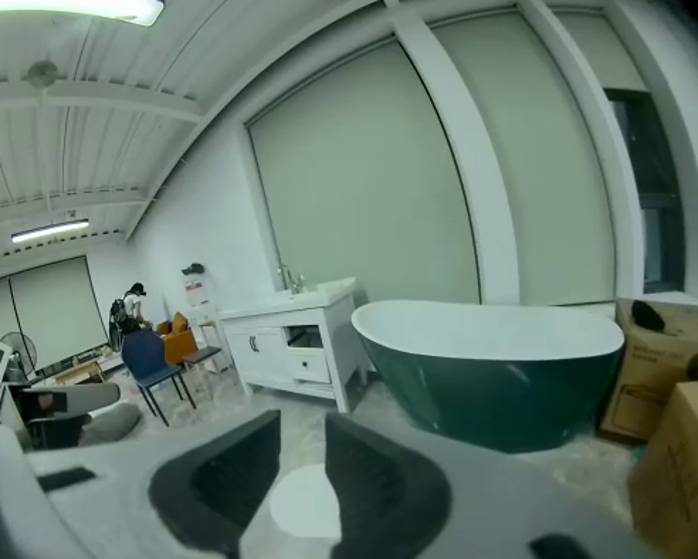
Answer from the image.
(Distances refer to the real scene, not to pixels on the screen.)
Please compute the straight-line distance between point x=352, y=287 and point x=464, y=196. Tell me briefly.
The distance is about 0.93 metres.
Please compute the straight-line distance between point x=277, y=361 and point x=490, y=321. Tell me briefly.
The distance is about 1.32 metres.
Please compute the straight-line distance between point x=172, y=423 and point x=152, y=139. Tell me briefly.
The distance is about 2.95 metres.
